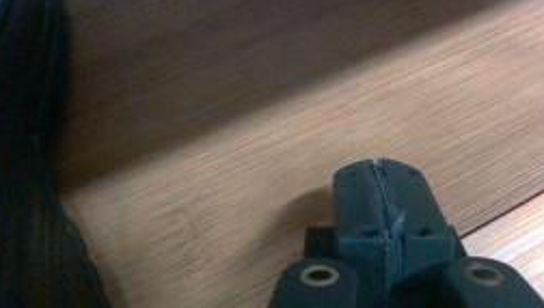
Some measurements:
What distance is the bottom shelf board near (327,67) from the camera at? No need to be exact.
0.14 metres
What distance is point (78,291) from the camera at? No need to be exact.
0.10 metres
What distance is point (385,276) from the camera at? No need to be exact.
0.07 metres
